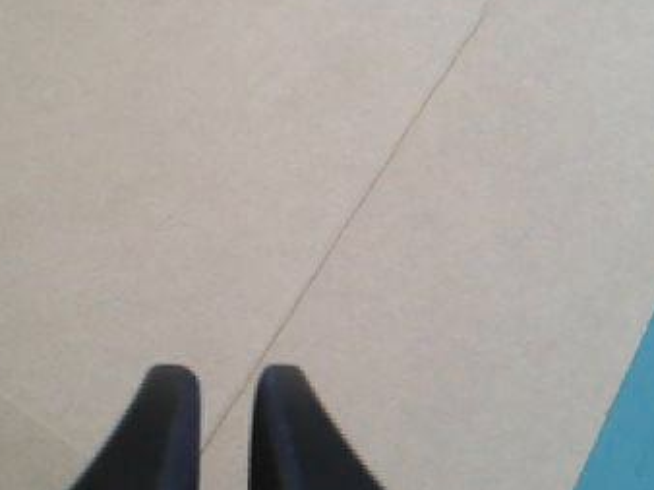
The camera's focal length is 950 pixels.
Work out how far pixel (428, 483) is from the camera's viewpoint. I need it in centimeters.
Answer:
30 cm
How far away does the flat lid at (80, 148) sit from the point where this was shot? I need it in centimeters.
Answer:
33 cm
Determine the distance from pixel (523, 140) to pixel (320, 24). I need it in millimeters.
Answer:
87 mm
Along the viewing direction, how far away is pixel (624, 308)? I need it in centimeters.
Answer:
33 cm
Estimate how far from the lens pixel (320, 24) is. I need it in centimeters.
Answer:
36 cm
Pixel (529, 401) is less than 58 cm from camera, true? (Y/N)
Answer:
Y
